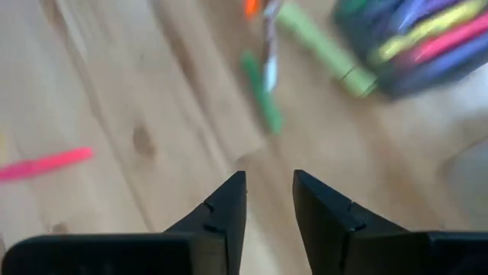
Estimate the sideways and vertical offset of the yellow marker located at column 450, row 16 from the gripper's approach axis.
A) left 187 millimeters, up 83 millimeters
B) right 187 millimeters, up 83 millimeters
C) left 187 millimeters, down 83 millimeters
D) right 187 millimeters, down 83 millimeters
B)
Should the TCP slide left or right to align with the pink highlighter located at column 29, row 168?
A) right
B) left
B)
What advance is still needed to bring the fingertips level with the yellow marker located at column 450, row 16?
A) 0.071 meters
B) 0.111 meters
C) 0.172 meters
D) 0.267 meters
C)
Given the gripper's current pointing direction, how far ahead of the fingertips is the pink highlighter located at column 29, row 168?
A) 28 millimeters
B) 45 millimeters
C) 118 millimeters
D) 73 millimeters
C)
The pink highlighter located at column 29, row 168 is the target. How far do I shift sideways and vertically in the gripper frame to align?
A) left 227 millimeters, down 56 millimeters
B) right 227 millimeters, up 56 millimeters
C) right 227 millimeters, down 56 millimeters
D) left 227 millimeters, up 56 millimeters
A)
